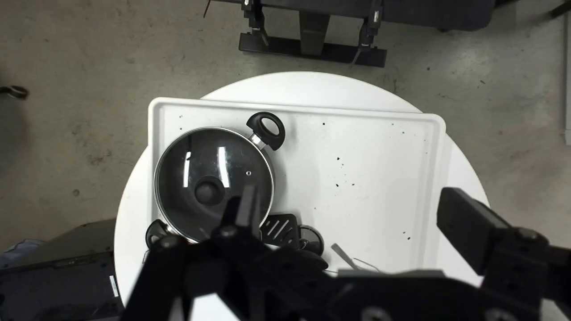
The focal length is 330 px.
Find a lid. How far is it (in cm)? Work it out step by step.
Pixel: (213, 163)
Endpoints: (157, 202), (264, 157)
Size in the image = √((264 − 157)² + (202 − 157)²) = 116 px
Real size ≈ 23.8 cm
Depth = focal length × real size / size in the image = 330 × 23.8 / 116 = 67.7 cm
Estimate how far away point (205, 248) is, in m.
0.113
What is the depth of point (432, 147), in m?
0.700
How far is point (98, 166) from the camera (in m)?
1.629
